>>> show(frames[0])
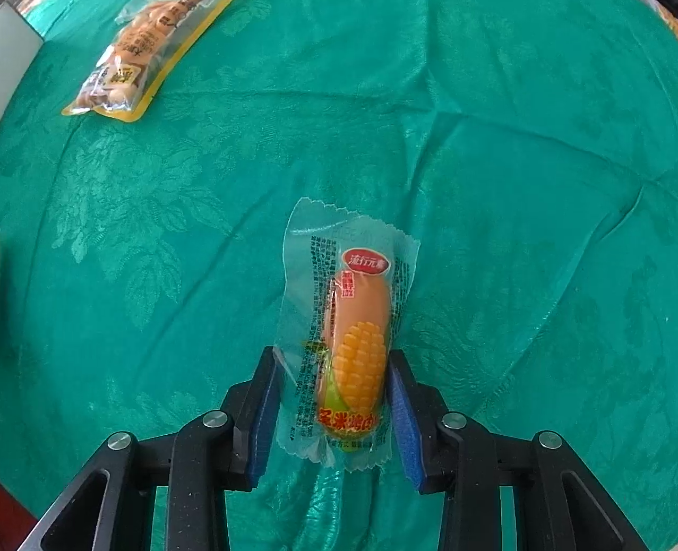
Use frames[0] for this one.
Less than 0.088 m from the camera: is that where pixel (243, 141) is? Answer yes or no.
No
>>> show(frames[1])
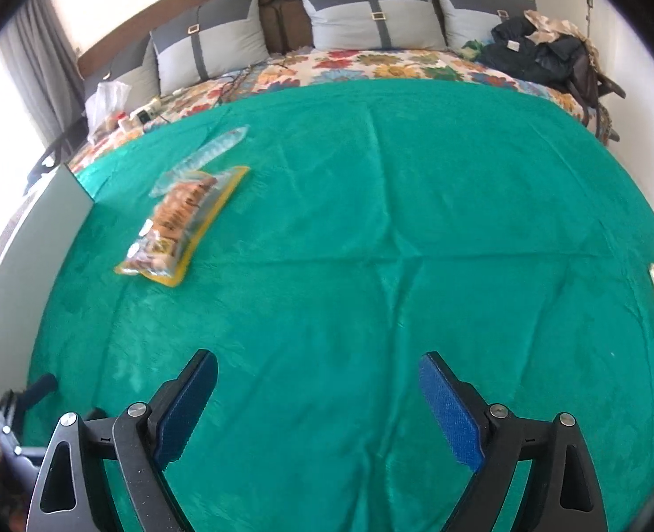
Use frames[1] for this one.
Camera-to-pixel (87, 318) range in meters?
That's 0.195 m.
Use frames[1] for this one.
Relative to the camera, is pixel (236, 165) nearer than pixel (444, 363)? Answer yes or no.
No
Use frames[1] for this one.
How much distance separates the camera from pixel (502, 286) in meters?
Close to 0.157 m.
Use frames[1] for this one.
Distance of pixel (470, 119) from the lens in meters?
It's 0.284 m away.
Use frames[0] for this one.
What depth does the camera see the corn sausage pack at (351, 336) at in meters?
It's roughly 0.111 m from the lens.
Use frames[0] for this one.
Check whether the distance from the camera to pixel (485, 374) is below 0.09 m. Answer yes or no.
No
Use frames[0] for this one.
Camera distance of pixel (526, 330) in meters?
The depth is 0.130 m.
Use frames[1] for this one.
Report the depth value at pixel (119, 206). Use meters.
Its depth is about 0.296 m.
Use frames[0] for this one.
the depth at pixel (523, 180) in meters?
Estimated at 0.140 m.
